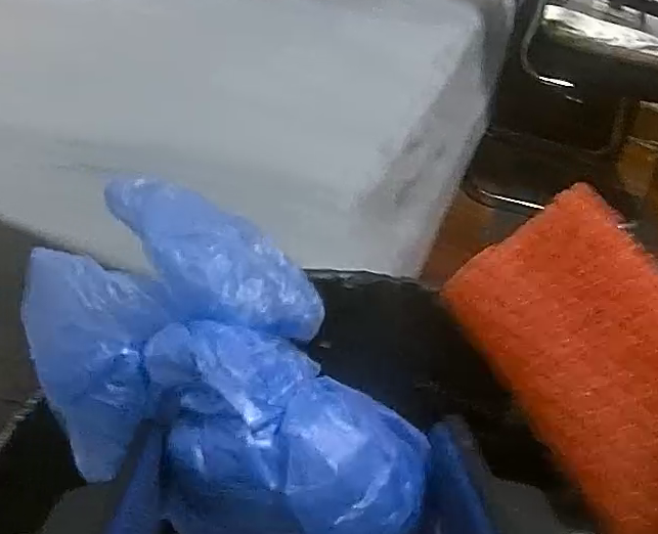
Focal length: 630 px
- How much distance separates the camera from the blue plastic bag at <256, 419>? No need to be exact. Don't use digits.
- ten centimetres
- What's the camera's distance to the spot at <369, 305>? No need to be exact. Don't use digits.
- thirty-three centimetres
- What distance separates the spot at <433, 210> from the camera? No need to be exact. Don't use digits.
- one hundred four centimetres
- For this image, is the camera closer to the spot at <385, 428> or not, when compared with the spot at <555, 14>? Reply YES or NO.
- YES
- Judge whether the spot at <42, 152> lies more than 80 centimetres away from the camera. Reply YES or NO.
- NO
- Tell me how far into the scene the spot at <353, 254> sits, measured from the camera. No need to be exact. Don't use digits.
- fifty-five centimetres
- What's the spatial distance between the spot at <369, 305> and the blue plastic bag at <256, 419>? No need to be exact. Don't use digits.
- twenty-four centimetres
